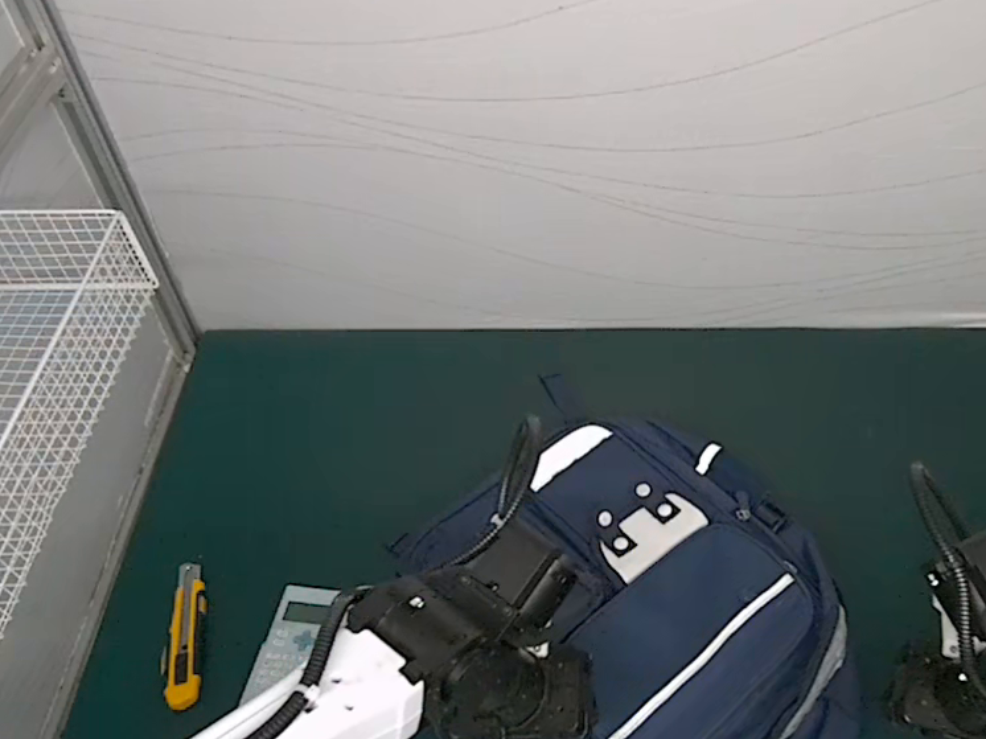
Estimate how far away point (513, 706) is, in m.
0.68
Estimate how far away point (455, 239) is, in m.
1.16
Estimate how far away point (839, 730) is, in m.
0.86
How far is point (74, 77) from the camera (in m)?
0.97
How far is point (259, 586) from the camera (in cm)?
99.4
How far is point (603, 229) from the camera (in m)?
1.16
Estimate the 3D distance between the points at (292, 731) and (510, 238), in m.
0.77
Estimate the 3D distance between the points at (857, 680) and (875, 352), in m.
0.48
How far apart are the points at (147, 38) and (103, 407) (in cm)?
43.6
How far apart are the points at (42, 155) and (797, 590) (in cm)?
87.6
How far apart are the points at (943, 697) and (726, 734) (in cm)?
20.5
